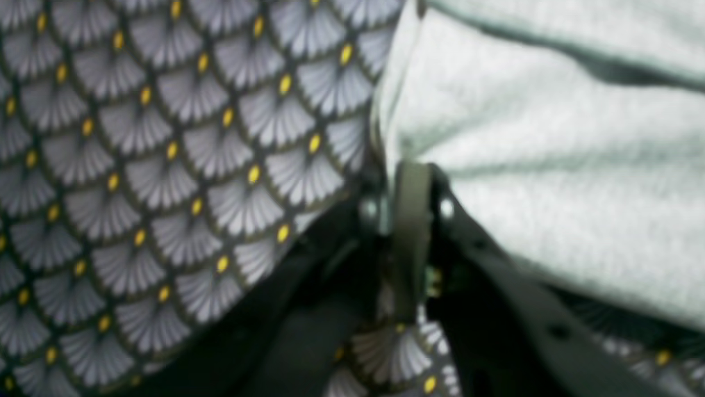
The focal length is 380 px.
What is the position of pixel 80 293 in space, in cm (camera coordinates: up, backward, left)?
(-4.1, -17.3, 11.6)

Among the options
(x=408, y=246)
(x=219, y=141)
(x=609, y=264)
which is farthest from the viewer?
(x=219, y=141)

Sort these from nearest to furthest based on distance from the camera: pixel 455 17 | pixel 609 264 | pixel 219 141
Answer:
pixel 609 264 → pixel 455 17 → pixel 219 141

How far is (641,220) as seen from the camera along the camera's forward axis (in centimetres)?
12.3

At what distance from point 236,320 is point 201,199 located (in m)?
0.111

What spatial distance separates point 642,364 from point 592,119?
0.312 feet

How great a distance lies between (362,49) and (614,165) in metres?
0.107

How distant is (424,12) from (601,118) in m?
0.077

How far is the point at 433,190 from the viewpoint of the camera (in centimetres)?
10.2

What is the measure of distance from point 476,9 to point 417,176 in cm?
7.8

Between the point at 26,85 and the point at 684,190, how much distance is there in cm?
27.4

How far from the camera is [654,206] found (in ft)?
0.404

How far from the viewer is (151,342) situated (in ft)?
0.549

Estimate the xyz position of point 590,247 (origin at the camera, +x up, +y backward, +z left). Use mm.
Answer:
(-17, -124, -84)

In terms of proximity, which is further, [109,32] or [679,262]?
[109,32]

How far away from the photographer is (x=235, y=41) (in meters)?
0.166

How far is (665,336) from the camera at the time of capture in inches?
5.05

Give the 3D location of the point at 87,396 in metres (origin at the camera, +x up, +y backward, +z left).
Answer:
(-0.084, -0.169, 0.111)

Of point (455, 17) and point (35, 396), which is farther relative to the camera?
point (35, 396)

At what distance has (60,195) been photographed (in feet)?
0.582

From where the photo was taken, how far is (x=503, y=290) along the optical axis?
69 millimetres

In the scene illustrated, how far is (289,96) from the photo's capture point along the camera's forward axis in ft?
0.527

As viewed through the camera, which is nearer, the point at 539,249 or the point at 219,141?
the point at 539,249
